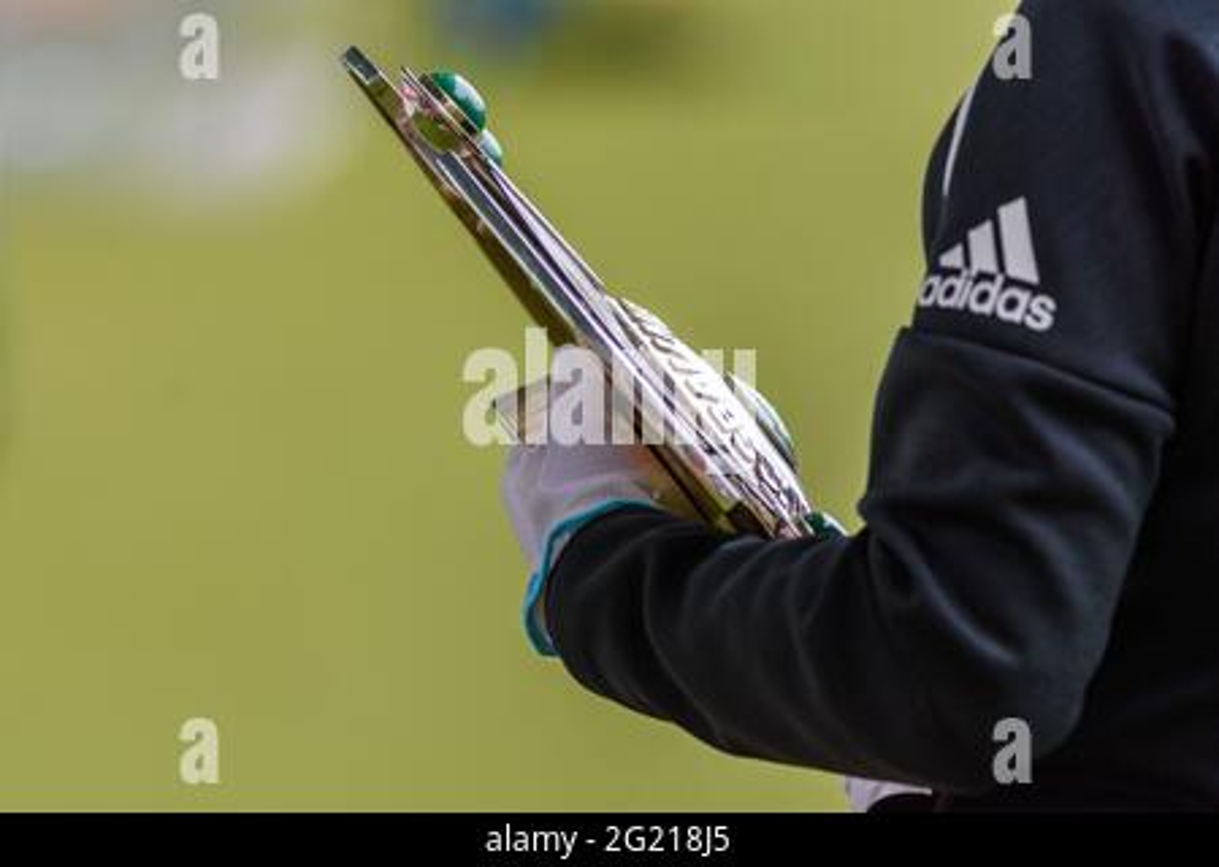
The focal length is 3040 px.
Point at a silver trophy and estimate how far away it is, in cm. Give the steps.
Position in the image: (597, 321)
Edge pixels: (353, 50), (792, 537)
Apparent span = sqrt((792 - 353)**2 + (537 - 50)**2) = 656 px
Real span ~ 44.4 cm
Depth = focal length * real span / apparent span = 3040 * 44.4 / 656 = 205.8 cm
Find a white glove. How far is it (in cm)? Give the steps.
Position in the image: (575, 502)
Edge pixels: (524, 551), (640, 445)
Apparent span = sqrt((640 - 524)**2 + (551 - 445)**2) = 157 px
Real span ~ 10.4 cm
Depth = focal length * real span / apparent span = 3040 * 10.4 / 157 = 201.4 cm
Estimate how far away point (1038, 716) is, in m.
1.728
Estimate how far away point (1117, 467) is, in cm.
170.2
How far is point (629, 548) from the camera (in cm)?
189.3
